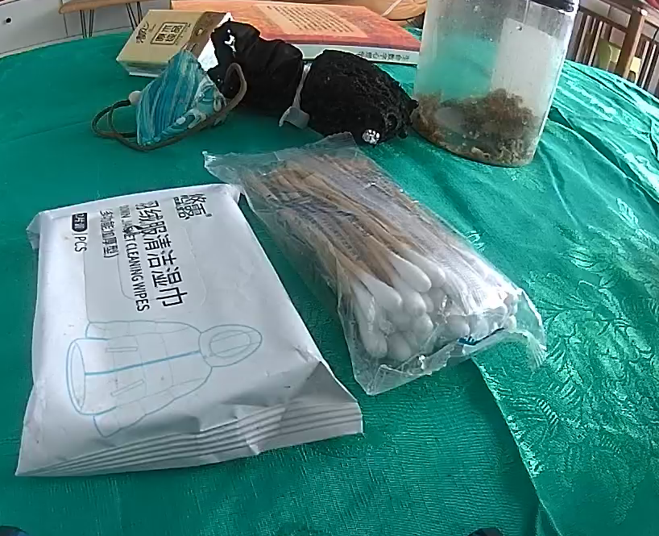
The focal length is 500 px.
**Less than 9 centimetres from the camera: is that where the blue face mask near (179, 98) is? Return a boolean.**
False

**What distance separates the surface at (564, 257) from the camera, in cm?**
Maybe 20.7 centimetres.

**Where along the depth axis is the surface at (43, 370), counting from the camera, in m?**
Close to 0.104 metres.

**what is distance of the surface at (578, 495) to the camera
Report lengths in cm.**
I'd say 11.7 centimetres.

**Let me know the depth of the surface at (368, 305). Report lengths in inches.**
The camera is 5.1 inches from the surface at (368, 305).

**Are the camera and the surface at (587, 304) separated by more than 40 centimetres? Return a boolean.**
False

